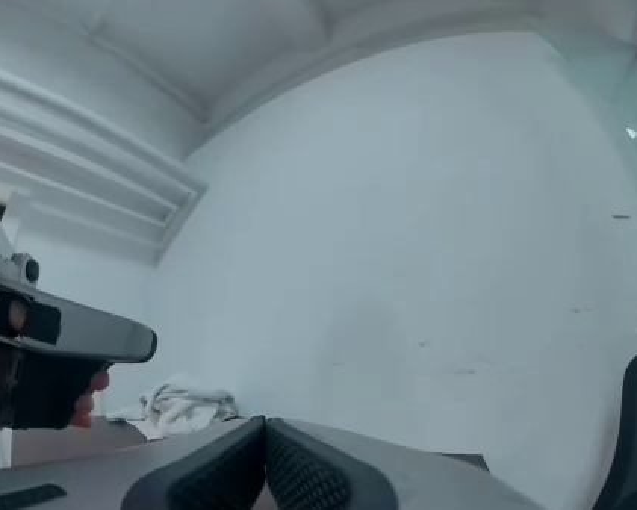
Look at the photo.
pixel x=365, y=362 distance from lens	718 millimetres
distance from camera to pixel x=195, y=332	1093 millimetres
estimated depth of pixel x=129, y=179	1271 millimetres
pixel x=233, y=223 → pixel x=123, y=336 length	1223 millimetres
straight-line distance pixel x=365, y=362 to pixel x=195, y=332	921 millimetres
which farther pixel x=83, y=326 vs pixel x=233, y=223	pixel x=233, y=223
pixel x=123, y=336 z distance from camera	97 millimetres
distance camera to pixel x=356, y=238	899 millimetres
